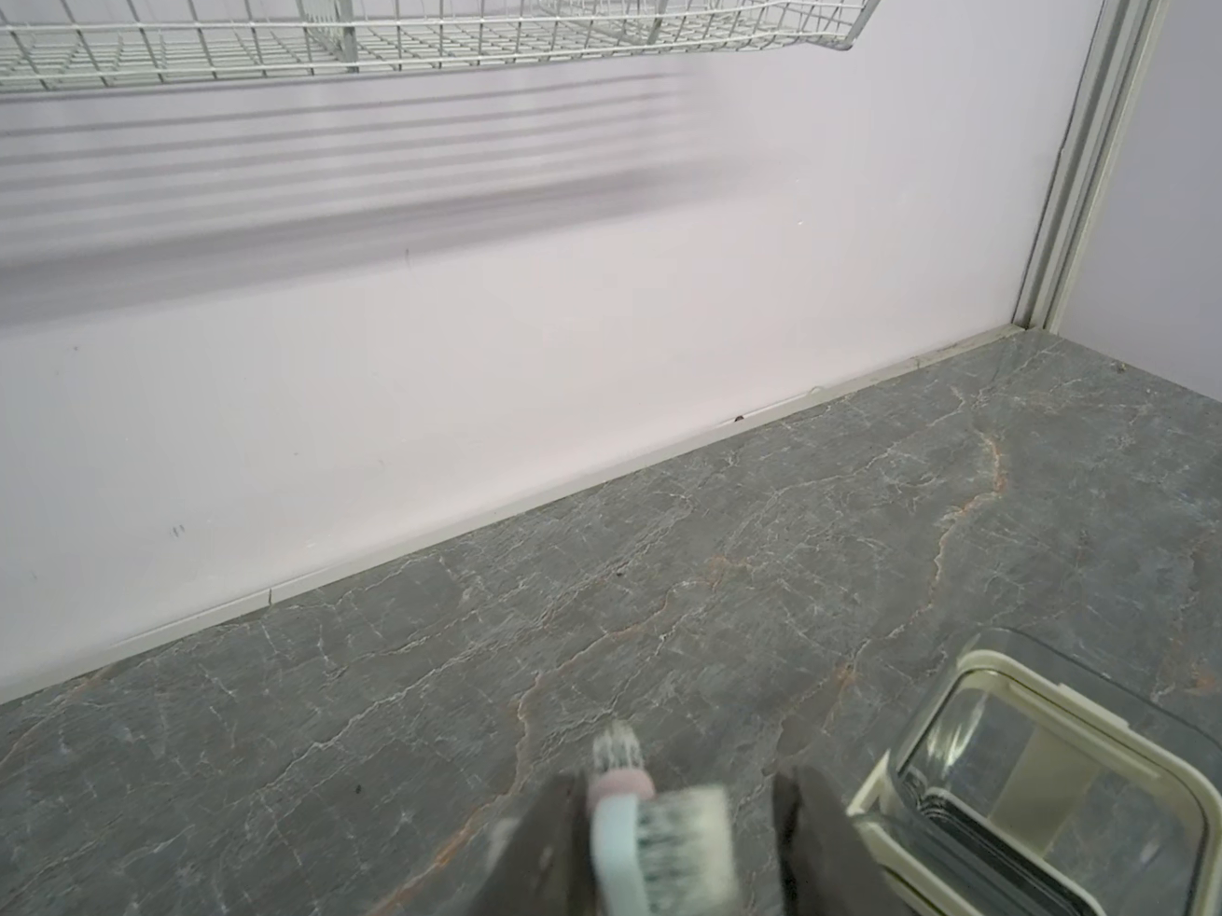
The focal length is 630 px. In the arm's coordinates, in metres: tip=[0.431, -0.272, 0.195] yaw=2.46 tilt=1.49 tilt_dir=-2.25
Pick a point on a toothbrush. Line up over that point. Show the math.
Toothbrush: at (664, 856)
Spot straight below the gripper: below the image
Offset right in the image ≈ -0.001 m
Offset up in the image ≈ -0.012 m (as if seen from straight overhead; perspective puts the point's pixel above the landing spot)
Image right, in the arm's axes = (cos(yaw), sin(yaw)) = (cos(2.46), sin(2.46)) = (-0.777, 0.630)
Image up, in the arm's axes = (-sin(yaw), cos(yaw)) = (-0.630, -0.777)
Move = offset right × image right + offset up × image up = -0.001 × (-0.777, 0.630) + (-0.012) × (-0.630, -0.777) = (0.008, 0.009) m
New position = tip + move = (0.431, -0.272) + (0.008, 0.009) = (0.439, -0.263) m
Distance to move = √(0.008² + 0.009²) = 0.012 m
Lined up to begin with (within 0.02 m)? 0.012 < 0.02, so yes
